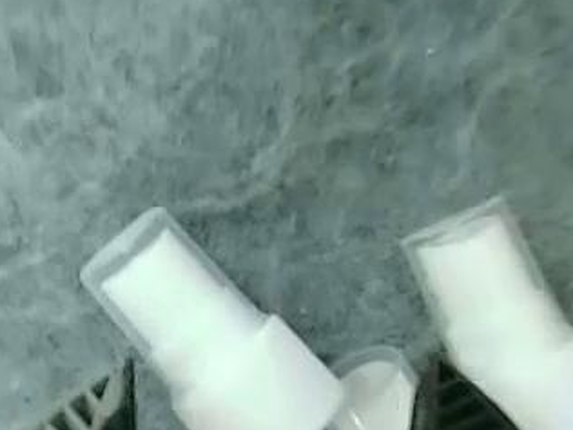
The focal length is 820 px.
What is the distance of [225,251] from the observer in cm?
12.9

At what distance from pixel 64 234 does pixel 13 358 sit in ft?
0.076

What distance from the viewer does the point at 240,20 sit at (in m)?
0.121

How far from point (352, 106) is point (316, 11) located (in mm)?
15

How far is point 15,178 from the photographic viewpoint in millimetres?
123

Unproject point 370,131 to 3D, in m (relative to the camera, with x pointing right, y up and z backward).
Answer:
(0.013, 0.013, -0.129)

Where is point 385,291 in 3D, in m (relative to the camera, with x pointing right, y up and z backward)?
(0.016, -0.012, -0.136)

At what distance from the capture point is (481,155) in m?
0.132

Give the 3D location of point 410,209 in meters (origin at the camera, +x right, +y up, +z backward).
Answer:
(0.019, 0.001, -0.133)

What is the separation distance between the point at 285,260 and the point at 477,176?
32 mm

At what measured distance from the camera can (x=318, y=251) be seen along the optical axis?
0.431 feet

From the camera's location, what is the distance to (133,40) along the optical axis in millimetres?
120

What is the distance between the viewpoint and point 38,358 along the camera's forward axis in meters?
0.131

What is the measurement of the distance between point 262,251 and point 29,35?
0.047 m

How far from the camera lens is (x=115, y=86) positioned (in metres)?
0.121

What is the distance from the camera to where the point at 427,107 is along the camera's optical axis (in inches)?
5.07

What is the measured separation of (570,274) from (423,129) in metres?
0.036

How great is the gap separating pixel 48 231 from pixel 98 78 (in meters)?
0.025
